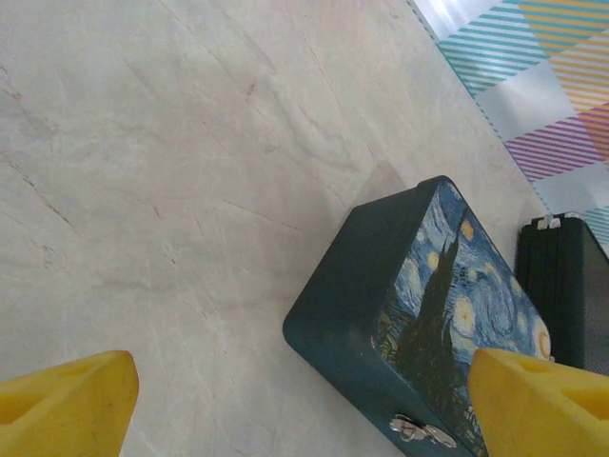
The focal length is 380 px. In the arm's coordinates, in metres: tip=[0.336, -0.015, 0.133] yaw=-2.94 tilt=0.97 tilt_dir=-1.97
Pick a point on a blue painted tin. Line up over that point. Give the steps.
Blue painted tin: pixel (419, 315)
Where the gripper would land: (148, 359)
Gap right in the image ≈ 0.107 m
Gap up in the image ≈ 0.020 m
Image right, in the arm's axes = (cos(yaw), sin(yaw)) = (cos(-2.94), sin(-2.94)) = (-0.980, -0.200)
Image up, in the arm's axes = (-sin(yaw), cos(yaw)) = (0.200, -0.980)
Move = gap right * image right + gap up * image up = 0.107 * (-0.980, -0.200) + 0.020 * (0.200, -0.980) = (-0.101, -0.041) m
New position = tip + move = (0.336, -0.015) + (-0.101, -0.041) = (0.235, -0.056) m
Length of the move = sqrt((-0.101)^2 + (-0.041)^2) = 0.109 m
Lined up before the move (within 0.02 m)? 0.109 >= 0.02, so no
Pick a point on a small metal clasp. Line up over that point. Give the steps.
Small metal clasp: pixel (419, 433)
Where the gripper would land: (148, 359)
Gap right in the image ≈ 0.137 m
Gap up in the image ≈ -0.042 m
Image right, in the arm's axes = (cos(yaw), sin(yaw)) = (cos(-2.94), sin(-2.94)) = (-0.980, -0.200)
Image up, in the arm's axes = (-sin(yaw), cos(yaw)) = (0.200, -0.980)
Move = gap right * image right + gap up * image up = 0.137 * (-0.980, -0.200) + (-0.042) * (0.200, -0.980) = (-0.143, 0.014) m
New position = tip + move = (0.336, -0.015) + (-0.143, 0.014) = (0.193, -0.001) m
Length of the move = sqrt((-0.143)^2 + 0.014^2) = 0.144 m
Lined up before the move (within 0.02 m)? 0.144 >= 0.02, so no
